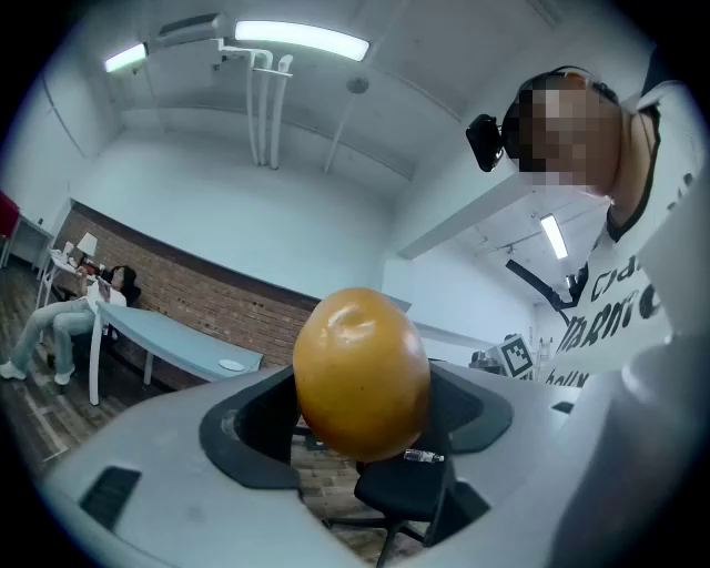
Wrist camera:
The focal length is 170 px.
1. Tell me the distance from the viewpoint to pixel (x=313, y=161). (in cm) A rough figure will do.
191 cm
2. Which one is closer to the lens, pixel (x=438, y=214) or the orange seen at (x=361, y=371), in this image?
The orange seen at (x=361, y=371)
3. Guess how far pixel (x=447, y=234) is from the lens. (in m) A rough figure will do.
1.36 m
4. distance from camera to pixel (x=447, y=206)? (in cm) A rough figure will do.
121 cm
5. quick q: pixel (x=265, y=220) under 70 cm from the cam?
No
